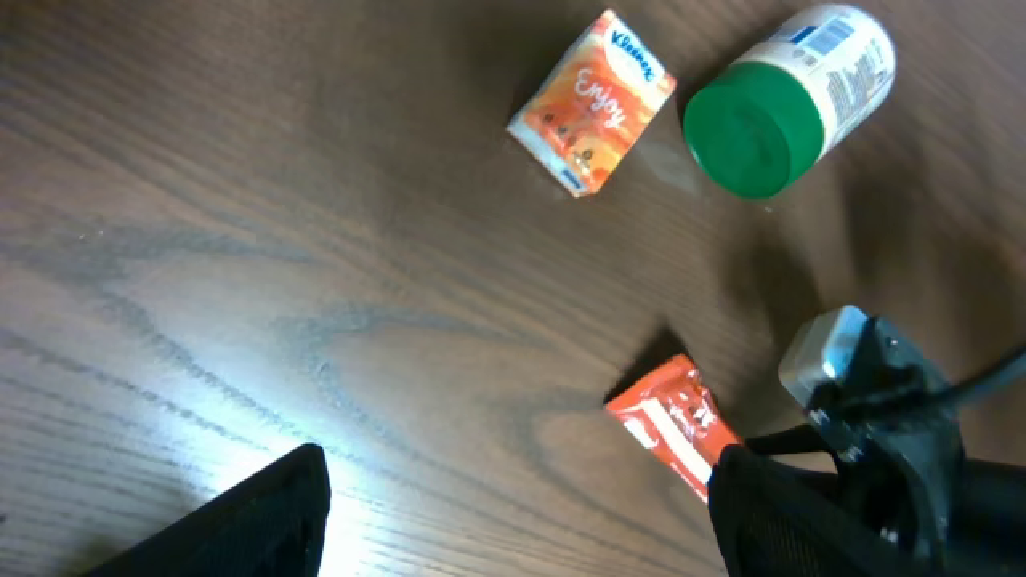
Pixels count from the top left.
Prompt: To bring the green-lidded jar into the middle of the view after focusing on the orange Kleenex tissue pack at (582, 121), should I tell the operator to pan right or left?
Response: right

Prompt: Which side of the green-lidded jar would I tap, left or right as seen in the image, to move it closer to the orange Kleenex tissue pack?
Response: right

